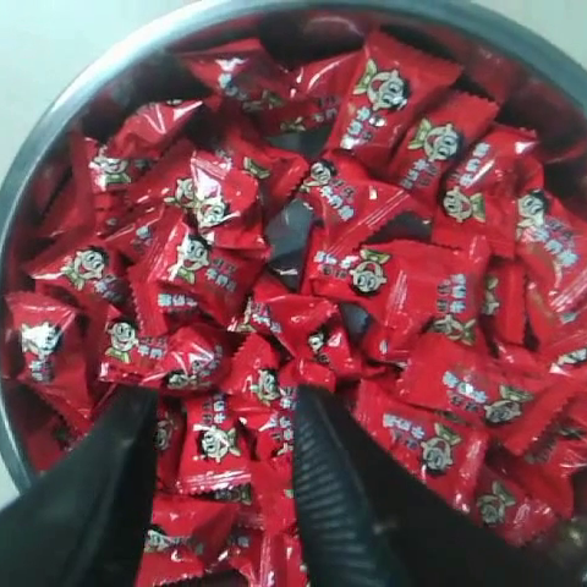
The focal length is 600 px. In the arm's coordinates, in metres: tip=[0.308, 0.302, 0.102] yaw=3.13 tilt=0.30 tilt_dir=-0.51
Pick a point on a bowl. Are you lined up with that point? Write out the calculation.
Bowl: at (550, 94)
Going straight down, the gripper lands at: (291, 307)
Error right in the image ≈ 0.069 m
Error up in the image ≈ 0.070 m
Image right, in the arm's axes = (cos(yaw), sin(yaw)) = (cos(3.13), sin(3.13)) = (-1.000, 0.012)
Image up, in the arm's axes = (-sin(yaw), cos(yaw)) = (-0.012, -1.000)
Move = error right · image right + error up · image up = 0.069 · (-1.000, 0.012) + 0.070 · (-0.012, -1.000) = (-0.070, -0.069) m
Target = tip + move = (0.308, 0.302) + (-0.070, -0.069) = (0.238, 0.233) m
Length of the move = √((-0.070)² + (-0.069)²) = 0.098 m
Lined up (within 0.02 m)? 0.098 ≥ 0.02, so no
